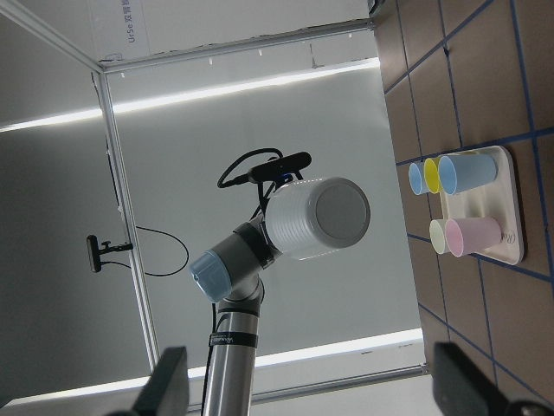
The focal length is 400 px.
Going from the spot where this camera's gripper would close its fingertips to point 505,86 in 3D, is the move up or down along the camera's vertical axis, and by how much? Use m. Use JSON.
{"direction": "up", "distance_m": 0.265}

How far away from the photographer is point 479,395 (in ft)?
0.368

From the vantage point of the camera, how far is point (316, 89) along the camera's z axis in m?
2.602

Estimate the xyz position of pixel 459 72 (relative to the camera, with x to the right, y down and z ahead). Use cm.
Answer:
(37.5, -28.2, 83.6)

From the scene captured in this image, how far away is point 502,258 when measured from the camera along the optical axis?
783mm

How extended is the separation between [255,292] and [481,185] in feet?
1.561

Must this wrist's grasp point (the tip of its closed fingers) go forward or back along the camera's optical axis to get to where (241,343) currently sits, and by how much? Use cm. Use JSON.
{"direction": "forward", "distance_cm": 51.2}

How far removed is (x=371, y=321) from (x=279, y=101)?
1570 mm

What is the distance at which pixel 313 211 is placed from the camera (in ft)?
1.108

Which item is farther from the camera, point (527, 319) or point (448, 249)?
point (448, 249)

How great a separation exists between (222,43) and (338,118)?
1373mm

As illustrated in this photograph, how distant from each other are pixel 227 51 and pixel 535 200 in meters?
1.063

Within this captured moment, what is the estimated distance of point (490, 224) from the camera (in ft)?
2.554

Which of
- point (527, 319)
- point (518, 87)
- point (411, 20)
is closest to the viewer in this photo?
point (518, 87)

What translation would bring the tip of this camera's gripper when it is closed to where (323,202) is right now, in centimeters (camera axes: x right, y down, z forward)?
(2.6, -6.2, 18.0)

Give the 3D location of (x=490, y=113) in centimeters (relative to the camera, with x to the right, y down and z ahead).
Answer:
(39.2, -17.6, 74.5)

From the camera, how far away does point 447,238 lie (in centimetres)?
82.3

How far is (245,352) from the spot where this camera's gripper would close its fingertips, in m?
0.545

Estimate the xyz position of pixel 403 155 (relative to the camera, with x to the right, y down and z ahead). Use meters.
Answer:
(0.390, -0.164, 1.257)

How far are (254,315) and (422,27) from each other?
0.782 meters

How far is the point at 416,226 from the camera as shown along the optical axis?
1.247m

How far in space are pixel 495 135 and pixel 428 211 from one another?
0.418 m

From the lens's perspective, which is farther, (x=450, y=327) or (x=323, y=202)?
(x=450, y=327)

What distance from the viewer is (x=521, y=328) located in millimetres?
768

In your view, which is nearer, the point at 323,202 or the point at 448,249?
the point at 323,202

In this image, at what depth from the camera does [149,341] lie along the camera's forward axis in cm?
141.2

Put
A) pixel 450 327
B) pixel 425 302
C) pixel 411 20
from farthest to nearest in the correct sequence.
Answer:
pixel 425 302 → pixel 450 327 → pixel 411 20
